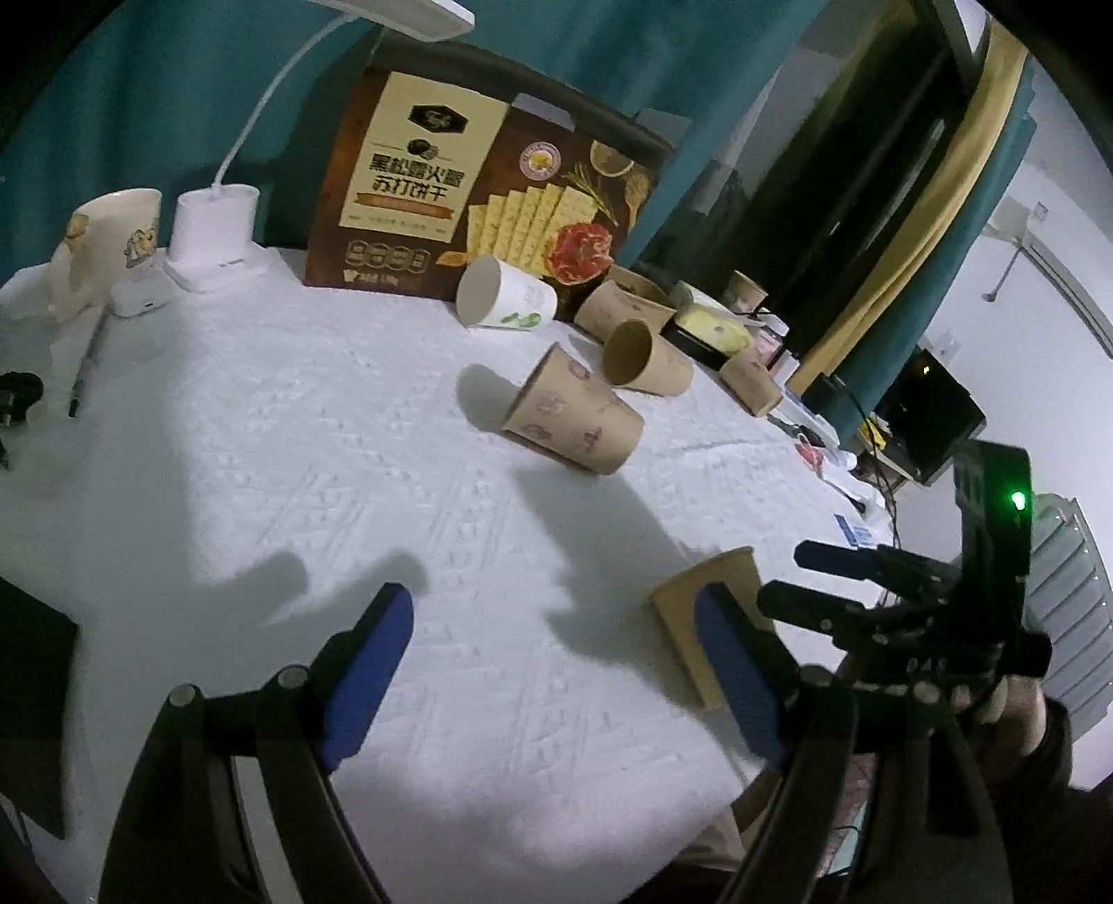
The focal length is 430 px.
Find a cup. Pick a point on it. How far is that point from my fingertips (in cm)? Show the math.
Where the fingertips would meet: at (550, 586), depth ≈ 13.1 cm
Cup: at (570, 412), depth ≈ 27.4 cm
Ahead = object depth - fingertip depth = 27.4 - 13.1 = 14.3 cm
Right of the fingertips ≈ 1.2 cm
Down from the fingertips ≈ -7.4 cm
Total distance = √(ahead² + right² + down²) = √(14.3² + 1.2² + (-7.4)²) = 16.1 cm
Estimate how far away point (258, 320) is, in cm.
26.5
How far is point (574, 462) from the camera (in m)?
0.320
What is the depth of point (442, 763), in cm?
14.5
